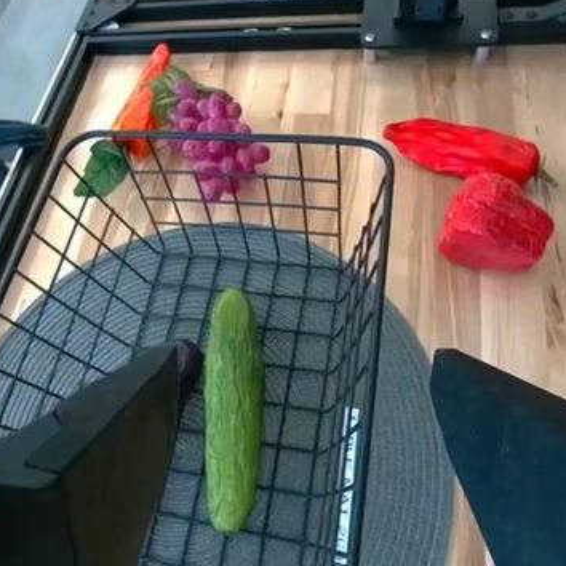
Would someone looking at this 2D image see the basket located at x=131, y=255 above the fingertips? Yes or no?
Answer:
Yes.
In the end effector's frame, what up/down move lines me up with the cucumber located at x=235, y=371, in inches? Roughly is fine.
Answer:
down by 5
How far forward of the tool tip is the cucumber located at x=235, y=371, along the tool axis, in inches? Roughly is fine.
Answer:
8
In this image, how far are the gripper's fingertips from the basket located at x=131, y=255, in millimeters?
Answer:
364
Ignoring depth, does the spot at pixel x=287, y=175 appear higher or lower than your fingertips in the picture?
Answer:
Higher.
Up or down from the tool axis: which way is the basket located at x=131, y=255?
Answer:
down
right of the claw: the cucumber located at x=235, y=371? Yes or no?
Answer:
No.
